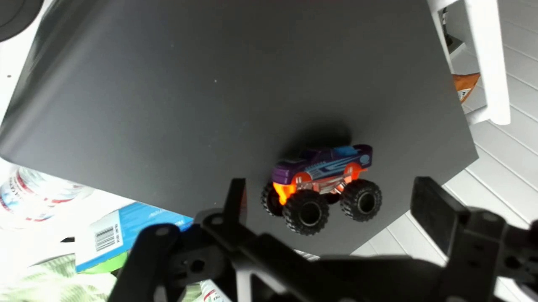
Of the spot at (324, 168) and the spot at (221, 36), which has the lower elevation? The spot at (221, 36)
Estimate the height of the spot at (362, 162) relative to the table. About 1.0 inches
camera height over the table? About 5.4 inches
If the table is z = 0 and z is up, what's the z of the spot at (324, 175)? About 1.1 inches
